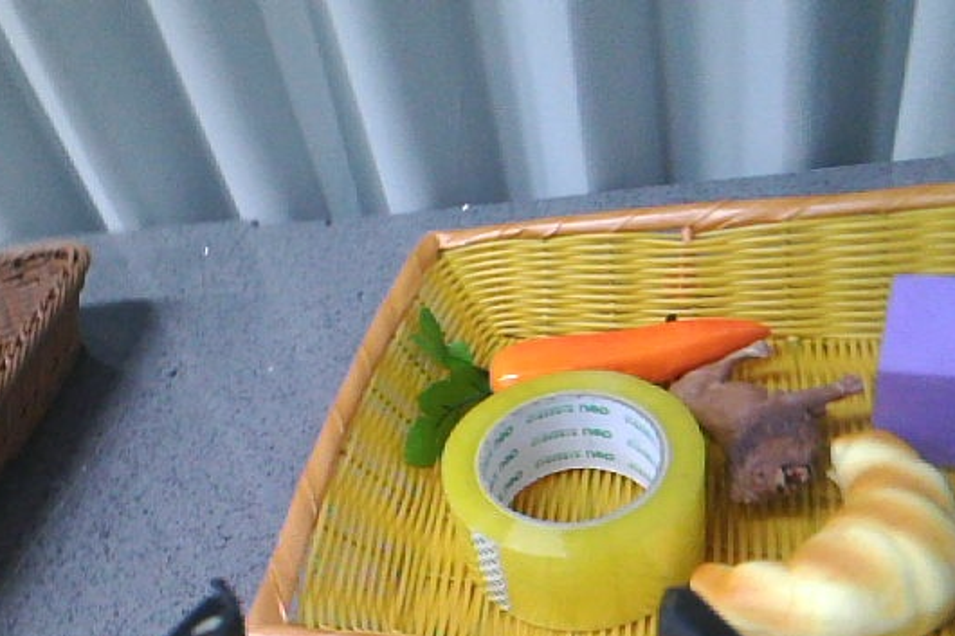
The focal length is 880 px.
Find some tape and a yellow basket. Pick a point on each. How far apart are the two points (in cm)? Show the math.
Tape: pixel (590, 575), depth ≈ 33.8 cm
Yellow basket: pixel (370, 581), depth ≈ 38.0 cm
Offset in the image plane ≈ 8.8 cm
Depth offset = 38.0 - 33.8 = 4.2 cm
Total distance = sqrt(offset in the image plane^2 + depth offset^2) = sqrt(8.8^2 + 4.2^2) = 9.8 cm
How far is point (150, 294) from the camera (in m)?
0.67
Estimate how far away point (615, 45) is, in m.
0.59
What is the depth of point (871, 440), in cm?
36.6
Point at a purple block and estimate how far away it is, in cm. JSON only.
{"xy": [946, 350], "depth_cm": 35.3}
